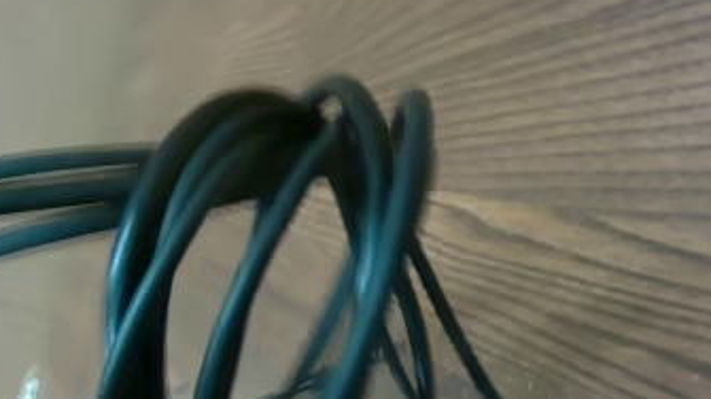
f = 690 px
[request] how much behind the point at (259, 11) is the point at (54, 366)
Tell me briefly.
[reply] 0.231 m.
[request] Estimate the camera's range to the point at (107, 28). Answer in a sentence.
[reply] I'd estimate 0.889 m.
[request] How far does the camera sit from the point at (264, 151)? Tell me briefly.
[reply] Depth: 0.124 m.
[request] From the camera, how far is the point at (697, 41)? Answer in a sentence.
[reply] I'd say 0.239 m.
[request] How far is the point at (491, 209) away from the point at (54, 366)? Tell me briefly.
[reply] Around 0.685 m.
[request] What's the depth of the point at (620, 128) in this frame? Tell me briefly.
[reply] Around 0.253 m.
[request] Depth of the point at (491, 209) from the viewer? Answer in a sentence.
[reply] Its depth is about 0.291 m.
